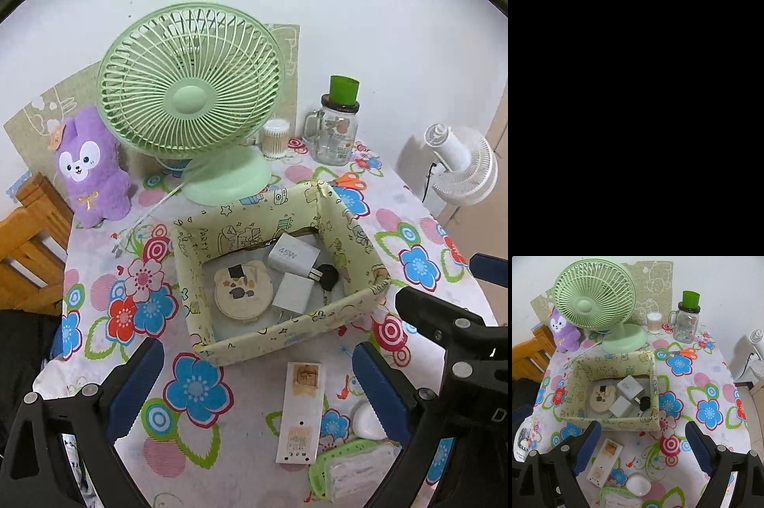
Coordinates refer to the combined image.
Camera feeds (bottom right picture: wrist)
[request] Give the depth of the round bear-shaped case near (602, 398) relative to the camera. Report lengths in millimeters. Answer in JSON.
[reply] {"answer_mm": 312}
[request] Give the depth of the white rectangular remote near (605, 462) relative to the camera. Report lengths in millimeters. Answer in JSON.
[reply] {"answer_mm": 226}
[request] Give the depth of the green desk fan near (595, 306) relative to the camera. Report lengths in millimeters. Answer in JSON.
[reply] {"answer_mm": 223}
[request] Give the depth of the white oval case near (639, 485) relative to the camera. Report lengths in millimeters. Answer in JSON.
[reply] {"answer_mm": 193}
